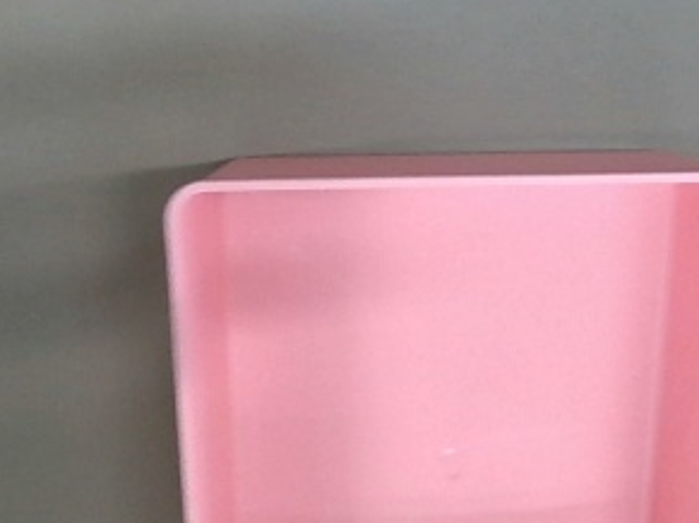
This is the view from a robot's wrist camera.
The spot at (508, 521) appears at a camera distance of 500 mm.
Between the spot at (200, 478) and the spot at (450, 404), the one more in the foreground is the spot at (200, 478).
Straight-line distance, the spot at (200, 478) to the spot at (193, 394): 44 mm.
